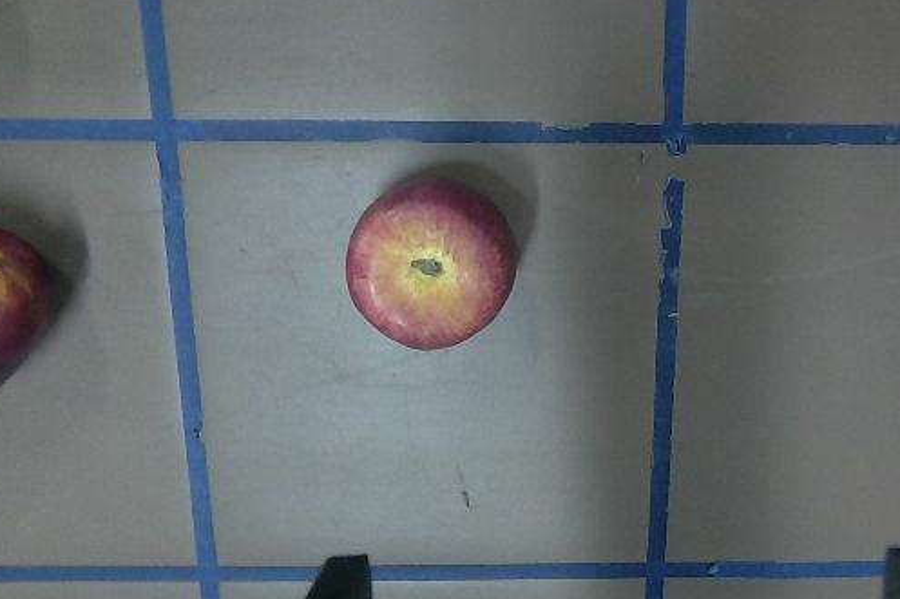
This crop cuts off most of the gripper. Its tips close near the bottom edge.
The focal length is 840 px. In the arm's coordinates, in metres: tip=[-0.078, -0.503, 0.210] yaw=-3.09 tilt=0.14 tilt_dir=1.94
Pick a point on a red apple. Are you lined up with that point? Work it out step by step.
Red apple: pixel (433, 247)
Where the gripper would land: (562, 259)
Offset right in the image ≈ -0.056 m
Offset up in the image ≈ 0.020 m
Image right, in the arm's axes = (cos(yaw), sin(yaw)) = (cos(-3.09), sin(-3.09)) = (-0.999, -0.052)
Image up, in the arm's axes = (-sin(yaw), cos(yaw)) = (0.052, -0.999)
Move = offset right × image right + offset up × image up = -0.056 × (-0.999, -0.052) + 0.020 × (0.052, -0.999) = (0.057, -0.017) m
Goal = tip + move = (-0.078, -0.503) + (0.057, -0.017) = (-0.021, -0.520) m
Length of the move = √(0.057² + (-0.017)²) = 0.059 m
Lined up (within 0.02 m)? 0.059 ≥ 0.02, so no
